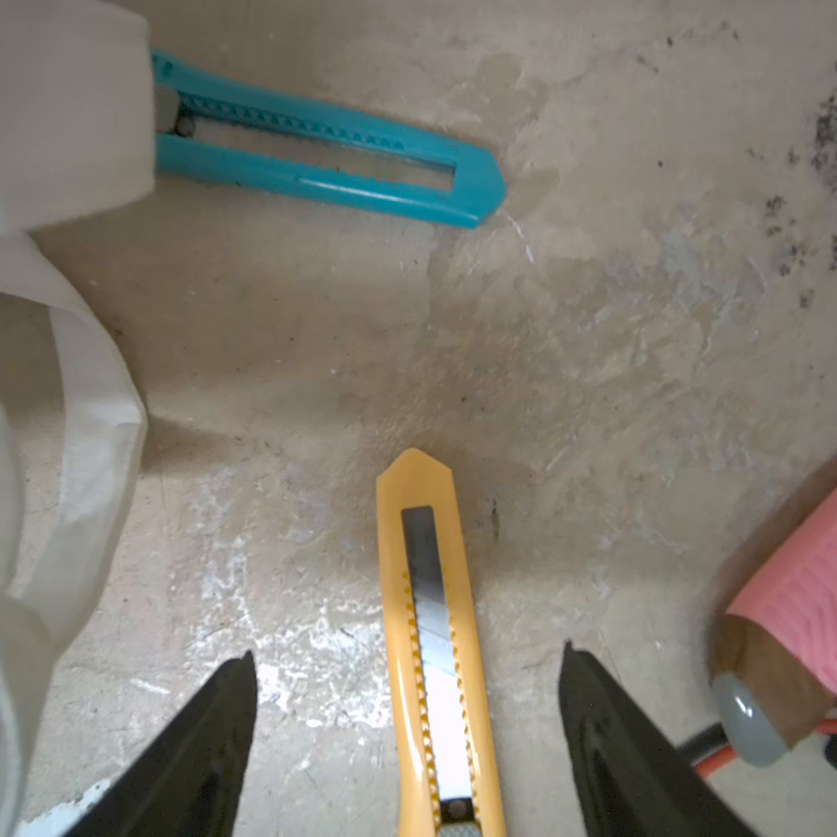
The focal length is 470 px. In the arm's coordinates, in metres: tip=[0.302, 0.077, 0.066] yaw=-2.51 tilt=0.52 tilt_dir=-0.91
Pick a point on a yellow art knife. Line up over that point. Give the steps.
Yellow art knife: pixel (427, 551)
Where the gripper would land: (410, 611)
Error right in the image ≈ 0.005 m
Error up in the image ≈ 0.016 m
Image right, in the arm's axes = (cos(yaw), sin(yaw)) = (cos(-2.51), sin(-2.51)) = (-0.807, -0.590)
Image up, in the arm's axes = (-sin(yaw), cos(yaw)) = (0.590, -0.807)
Move = error right · image right + error up · image up = 0.005 · (-0.807, -0.590) + 0.016 · (0.590, -0.807) = (0.005, -0.016) m
New position = tip + move = (0.302, 0.077) + (0.005, -0.016) = (0.307, 0.061) m
Distance to move = √(0.005² + (-0.016)²) = 0.017 m
Already lined up (within 0.02 m)? 0.017 < 0.02, so yes
